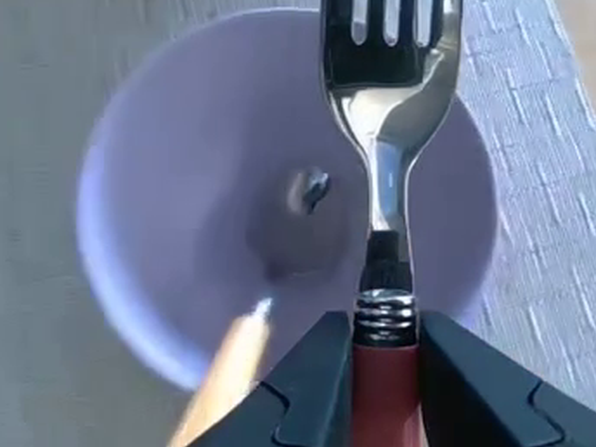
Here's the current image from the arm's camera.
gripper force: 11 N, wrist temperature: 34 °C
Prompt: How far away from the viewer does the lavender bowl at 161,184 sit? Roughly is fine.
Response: 9 inches.

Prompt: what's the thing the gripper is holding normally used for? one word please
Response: eating

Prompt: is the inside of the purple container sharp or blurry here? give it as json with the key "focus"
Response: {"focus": "blurry"}

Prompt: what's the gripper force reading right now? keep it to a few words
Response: 11 n

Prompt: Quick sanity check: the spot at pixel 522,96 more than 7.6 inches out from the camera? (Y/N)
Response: Y.

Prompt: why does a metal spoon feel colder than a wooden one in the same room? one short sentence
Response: metal conducts heat away from your hand faster than wood does.

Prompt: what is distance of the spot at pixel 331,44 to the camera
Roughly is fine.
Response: 4 inches.

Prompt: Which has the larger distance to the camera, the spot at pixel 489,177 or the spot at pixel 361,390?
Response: The spot at pixel 489,177.

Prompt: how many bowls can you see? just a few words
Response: just one bowl

